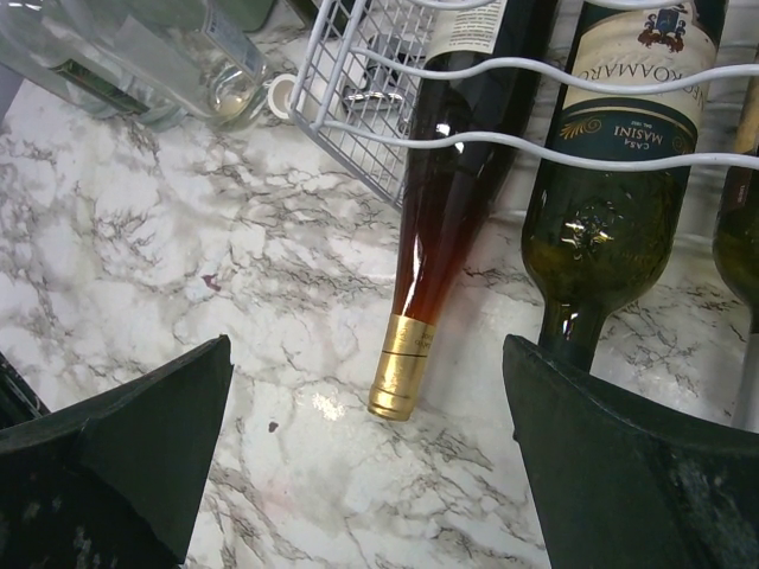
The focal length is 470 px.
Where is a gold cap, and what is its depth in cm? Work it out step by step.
Pixel: (409, 337)
Endpoints: (387, 419), (413, 320)
Size in the image = √((413 − 387)² + (419 − 320)²) = 102 px
Actual size ≈ 6.1 cm
Distance = focal length × actual size ÷ size in the image = 470 × 6.1 ÷ 102 = 28.1 cm
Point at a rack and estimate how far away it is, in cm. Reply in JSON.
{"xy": [359, 83], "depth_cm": 37.2}
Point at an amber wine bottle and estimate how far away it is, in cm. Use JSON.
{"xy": [454, 183], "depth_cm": 27.1}
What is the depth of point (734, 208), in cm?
21.6
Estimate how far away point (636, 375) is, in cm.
26.8
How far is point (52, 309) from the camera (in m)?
0.518
